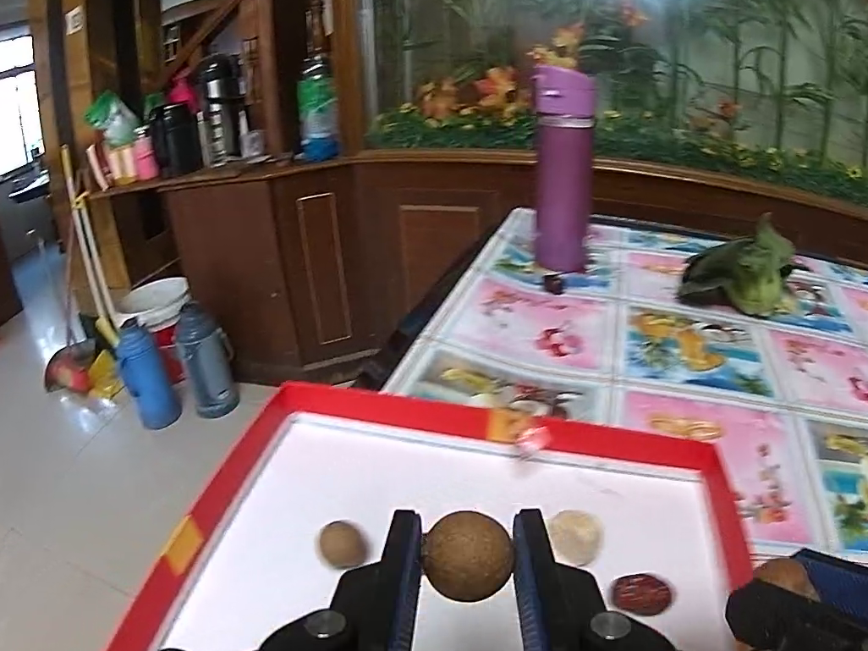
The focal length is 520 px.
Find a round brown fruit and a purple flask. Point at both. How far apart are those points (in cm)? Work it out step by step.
Round brown fruit: at (466, 550), depth ≈ 10.8 cm
Purple flask: at (564, 96), depth ≈ 44.1 cm
Gap in the image plane ≈ 34.0 cm
Depth gap = 44.1 − 10.8 = 33.3 cm
Straight-line distance = √(gap in the image plane² + depth gap²) = √(34.0² + 33.3²) = 47.6 cm
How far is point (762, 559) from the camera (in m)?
0.24
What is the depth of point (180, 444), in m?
1.45
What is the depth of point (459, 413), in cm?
29.4
